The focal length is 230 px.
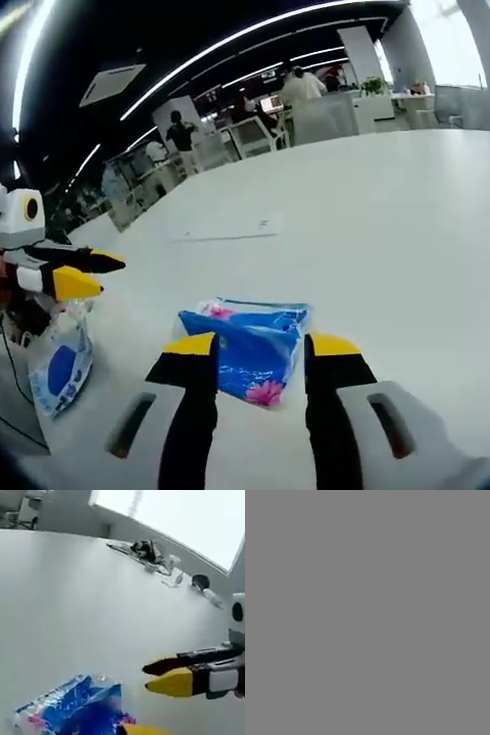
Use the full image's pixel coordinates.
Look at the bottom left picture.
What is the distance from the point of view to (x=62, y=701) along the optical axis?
0.265m

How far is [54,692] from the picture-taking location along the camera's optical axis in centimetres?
27.2

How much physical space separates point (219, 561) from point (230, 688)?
2.055 meters

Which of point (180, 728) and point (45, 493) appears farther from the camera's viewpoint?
point (45, 493)

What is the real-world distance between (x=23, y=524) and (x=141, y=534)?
1.421m

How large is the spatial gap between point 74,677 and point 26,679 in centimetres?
7.2

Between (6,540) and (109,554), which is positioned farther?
(109,554)

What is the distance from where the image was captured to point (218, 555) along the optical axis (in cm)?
198.7

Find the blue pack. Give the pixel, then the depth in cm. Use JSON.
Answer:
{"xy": [72, 721], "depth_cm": 21.7}

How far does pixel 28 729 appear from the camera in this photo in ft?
0.646

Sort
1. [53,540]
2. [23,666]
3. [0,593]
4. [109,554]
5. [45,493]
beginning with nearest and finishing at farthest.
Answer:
[23,666] < [0,593] < [53,540] < [109,554] < [45,493]

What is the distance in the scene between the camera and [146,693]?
358 mm

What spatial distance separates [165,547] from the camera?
85.56 inches

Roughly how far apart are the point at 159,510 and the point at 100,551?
142.1cm

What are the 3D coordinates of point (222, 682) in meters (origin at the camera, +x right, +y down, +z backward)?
(0.102, 0.063, -0.198)

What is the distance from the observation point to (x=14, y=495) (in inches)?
90.86

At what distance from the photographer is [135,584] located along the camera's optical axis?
84.8 centimetres

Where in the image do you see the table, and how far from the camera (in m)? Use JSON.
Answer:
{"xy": [23, 599], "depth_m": 0.428}

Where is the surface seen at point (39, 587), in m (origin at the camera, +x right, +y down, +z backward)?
(-0.192, -0.061, -0.503)
